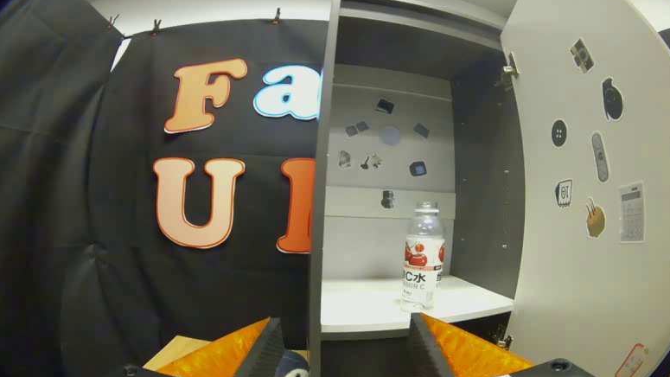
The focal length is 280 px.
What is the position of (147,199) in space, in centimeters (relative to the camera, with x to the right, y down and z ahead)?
(-61.8, 3.6, 74.8)

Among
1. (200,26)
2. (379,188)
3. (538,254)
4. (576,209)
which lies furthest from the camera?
(200,26)

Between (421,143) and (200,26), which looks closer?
(421,143)

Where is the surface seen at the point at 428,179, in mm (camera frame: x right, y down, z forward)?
(240, -27, 675)

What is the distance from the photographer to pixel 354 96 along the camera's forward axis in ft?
2.256

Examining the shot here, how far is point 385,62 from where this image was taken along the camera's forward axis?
63.7 centimetres

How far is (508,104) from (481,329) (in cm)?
53.4

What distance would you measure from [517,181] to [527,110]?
15.4 centimetres

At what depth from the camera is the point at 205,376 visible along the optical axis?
7.5 centimetres

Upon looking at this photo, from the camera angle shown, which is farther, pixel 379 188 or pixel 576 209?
pixel 379 188

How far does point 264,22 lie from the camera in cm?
87.6

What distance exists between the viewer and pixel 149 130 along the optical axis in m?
0.770

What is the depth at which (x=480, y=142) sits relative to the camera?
22.36 inches

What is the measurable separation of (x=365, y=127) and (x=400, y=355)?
63.9 centimetres

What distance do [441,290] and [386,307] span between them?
161mm

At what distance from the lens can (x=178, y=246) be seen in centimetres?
72.9

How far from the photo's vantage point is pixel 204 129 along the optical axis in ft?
2.600

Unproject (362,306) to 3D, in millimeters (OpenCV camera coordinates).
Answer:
(46, 228, 424)

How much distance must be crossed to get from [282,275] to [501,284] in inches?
22.66

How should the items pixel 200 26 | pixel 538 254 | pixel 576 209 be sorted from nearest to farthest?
pixel 576 209
pixel 538 254
pixel 200 26

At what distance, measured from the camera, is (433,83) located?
0.716 m

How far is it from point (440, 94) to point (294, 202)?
0.555 meters
